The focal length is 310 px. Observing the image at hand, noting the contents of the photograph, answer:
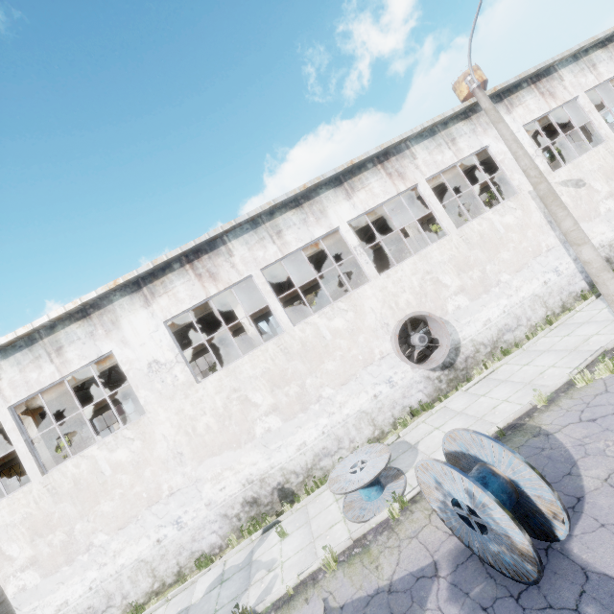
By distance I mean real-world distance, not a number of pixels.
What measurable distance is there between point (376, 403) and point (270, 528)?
18.3 feet

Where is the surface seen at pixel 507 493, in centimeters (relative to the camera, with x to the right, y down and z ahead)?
(327, 303, 499)

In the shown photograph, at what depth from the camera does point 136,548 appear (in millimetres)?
10305

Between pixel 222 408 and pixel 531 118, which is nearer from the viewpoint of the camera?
pixel 222 408

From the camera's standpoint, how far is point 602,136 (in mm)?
14891

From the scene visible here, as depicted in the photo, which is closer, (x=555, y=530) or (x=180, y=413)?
(x=555, y=530)

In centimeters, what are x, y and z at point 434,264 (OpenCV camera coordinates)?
(532, -179, 1286)

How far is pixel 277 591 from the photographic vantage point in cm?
721

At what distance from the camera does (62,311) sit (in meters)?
10.7

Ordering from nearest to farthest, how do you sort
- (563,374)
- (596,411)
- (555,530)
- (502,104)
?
1. (555,530)
2. (596,411)
3. (563,374)
4. (502,104)

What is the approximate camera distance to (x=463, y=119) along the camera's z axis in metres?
14.0

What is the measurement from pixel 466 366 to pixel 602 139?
529 inches

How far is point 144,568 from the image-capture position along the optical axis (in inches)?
404

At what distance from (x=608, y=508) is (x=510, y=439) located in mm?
2772

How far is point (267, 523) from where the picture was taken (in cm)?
1066

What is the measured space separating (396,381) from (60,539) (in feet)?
41.6

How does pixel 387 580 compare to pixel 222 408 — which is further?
pixel 222 408

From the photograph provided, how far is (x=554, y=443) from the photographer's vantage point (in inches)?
271

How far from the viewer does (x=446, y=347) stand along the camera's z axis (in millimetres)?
11742

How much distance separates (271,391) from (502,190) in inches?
1316

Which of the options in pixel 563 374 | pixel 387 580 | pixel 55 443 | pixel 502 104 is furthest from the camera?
pixel 55 443

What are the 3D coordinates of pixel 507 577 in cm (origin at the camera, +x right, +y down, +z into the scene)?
(320, 432, 491)

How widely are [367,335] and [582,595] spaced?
336 inches
